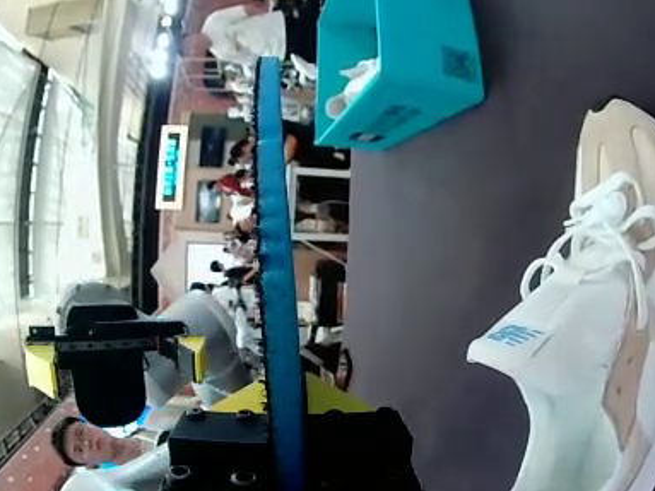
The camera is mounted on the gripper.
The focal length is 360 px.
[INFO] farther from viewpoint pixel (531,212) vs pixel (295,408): pixel (531,212)
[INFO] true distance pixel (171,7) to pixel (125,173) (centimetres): 335
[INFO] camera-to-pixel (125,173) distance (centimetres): 618
